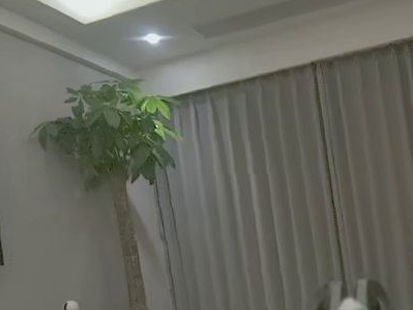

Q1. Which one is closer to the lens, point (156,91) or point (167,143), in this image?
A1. Point (167,143).

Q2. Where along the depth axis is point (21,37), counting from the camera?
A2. Roughly 11.5 feet.

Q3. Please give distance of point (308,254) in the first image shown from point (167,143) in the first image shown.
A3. 4.0 feet or so.

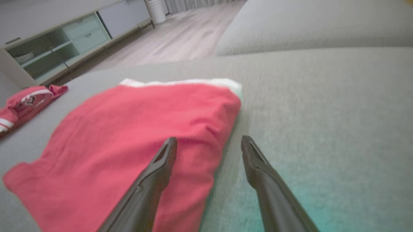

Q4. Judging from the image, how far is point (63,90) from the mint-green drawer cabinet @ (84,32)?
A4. Roughly 6.2 feet.

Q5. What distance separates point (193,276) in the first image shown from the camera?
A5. Approximately 13.3 feet.

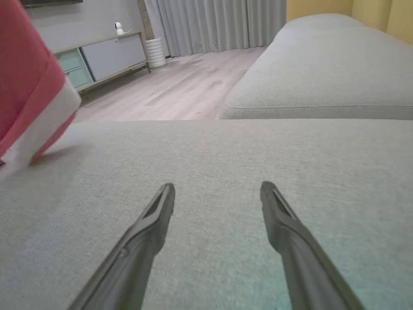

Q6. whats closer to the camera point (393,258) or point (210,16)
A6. Point (393,258) is nearer.

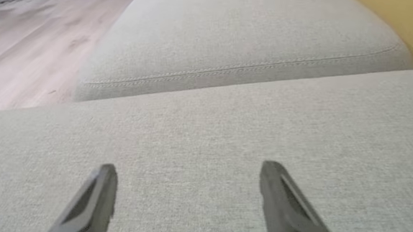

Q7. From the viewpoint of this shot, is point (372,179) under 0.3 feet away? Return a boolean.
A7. false

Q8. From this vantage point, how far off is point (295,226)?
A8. Around 0.3 feet.

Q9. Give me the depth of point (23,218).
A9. 0.7 feet or so.

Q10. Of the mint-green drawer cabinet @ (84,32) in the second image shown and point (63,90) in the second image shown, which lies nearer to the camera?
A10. That would be point (63,90) in the second image shown.

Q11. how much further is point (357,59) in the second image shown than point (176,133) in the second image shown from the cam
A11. Point (357,59) in the second image shown is 0.3 feet farther back.

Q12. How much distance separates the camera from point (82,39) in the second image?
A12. Around 5.4 feet.

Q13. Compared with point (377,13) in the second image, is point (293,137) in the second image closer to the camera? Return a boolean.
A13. true

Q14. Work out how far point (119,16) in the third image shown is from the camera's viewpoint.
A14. Around 9.2 feet.

